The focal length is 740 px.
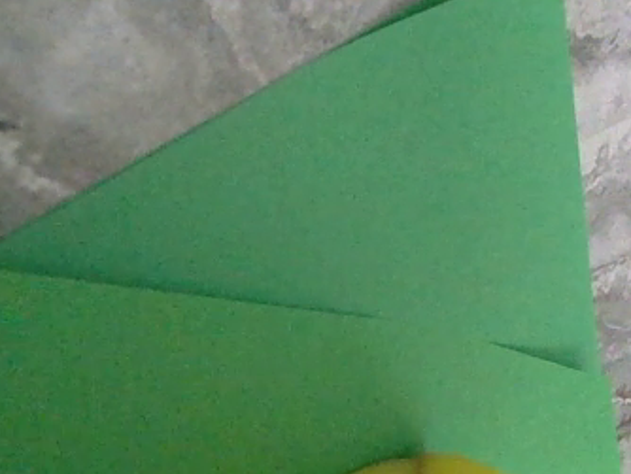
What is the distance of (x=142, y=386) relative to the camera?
0.210 ft

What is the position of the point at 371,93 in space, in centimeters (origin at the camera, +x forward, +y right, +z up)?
(6.9, 0.5, 1.4)

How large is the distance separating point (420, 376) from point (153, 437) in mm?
32

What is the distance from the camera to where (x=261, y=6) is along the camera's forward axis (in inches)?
2.38

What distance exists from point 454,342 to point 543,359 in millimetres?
20

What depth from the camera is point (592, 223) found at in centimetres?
10.3

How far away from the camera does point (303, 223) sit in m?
0.07

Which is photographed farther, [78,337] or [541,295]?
[541,295]

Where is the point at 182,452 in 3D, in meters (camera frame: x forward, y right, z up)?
(0.068, -0.012, -0.019)

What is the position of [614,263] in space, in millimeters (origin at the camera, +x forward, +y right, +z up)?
(110, 46, -4)

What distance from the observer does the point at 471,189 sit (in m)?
0.08

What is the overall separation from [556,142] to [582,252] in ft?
0.06

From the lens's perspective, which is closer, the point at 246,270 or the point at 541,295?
the point at 246,270

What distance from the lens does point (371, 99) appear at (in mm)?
70

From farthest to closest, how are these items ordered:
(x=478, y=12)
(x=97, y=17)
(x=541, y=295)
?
(x=541, y=295) → (x=478, y=12) → (x=97, y=17)

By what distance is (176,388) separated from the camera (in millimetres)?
66

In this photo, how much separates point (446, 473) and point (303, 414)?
1.9 centimetres

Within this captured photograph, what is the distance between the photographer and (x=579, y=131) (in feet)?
0.31

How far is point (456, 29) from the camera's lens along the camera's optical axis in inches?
2.88

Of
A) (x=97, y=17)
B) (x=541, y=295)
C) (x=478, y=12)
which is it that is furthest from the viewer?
(x=541, y=295)

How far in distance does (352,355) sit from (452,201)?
0.02m

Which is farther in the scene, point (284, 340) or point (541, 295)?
point (541, 295)
